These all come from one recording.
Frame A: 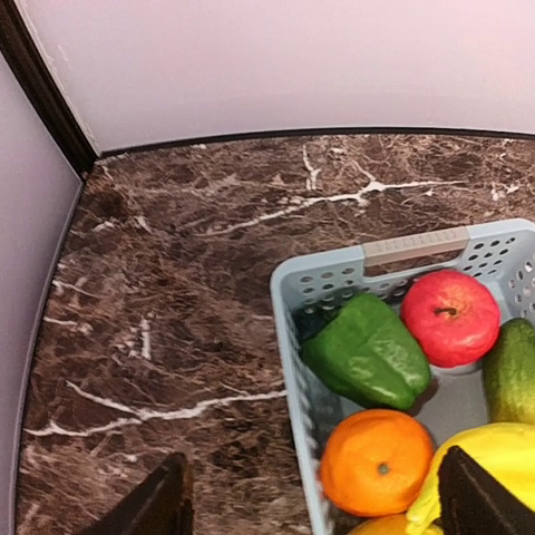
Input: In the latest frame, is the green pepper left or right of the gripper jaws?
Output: right
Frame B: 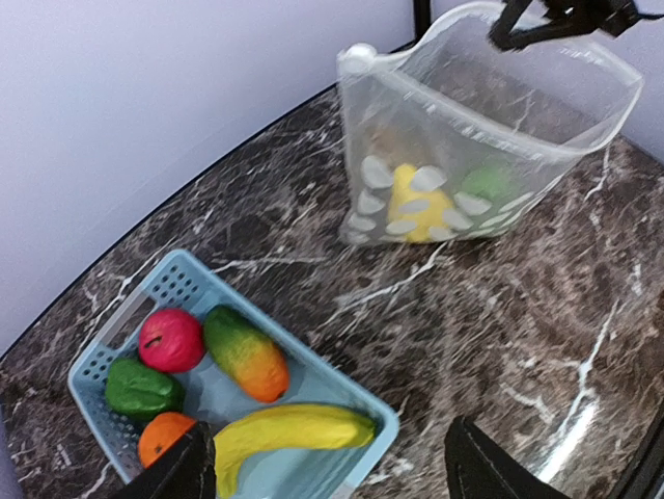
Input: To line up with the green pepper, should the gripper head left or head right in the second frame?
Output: left
